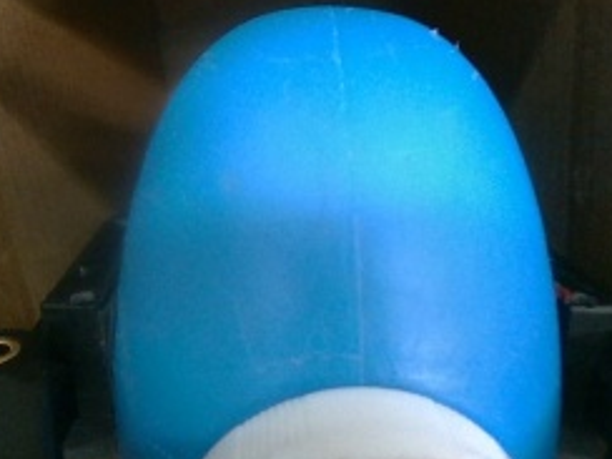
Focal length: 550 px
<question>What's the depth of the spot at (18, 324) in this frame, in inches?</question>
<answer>About 3.0 in</answer>
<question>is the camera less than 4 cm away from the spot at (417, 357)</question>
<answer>No</answer>
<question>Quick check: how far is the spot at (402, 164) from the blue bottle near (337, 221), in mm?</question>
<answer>About 12 mm</answer>
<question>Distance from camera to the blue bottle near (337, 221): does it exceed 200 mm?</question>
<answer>No</answer>
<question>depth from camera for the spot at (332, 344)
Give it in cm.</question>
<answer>About 6.7 cm</answer>
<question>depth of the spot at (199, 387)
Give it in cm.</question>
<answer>About 6.9 cm</answer>
